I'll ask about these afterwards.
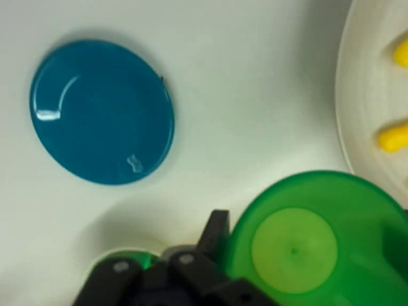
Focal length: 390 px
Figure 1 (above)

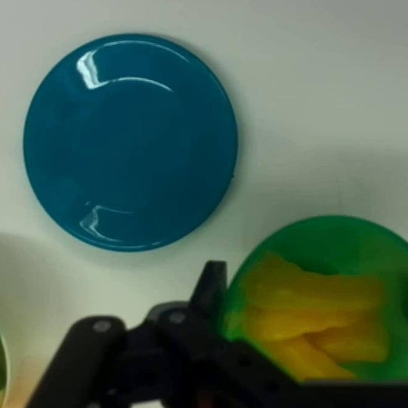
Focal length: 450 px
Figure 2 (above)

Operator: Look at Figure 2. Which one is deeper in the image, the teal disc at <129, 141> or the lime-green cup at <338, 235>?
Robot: I think the teal disc.
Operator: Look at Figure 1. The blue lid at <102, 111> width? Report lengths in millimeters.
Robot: 99 millimeters wide.
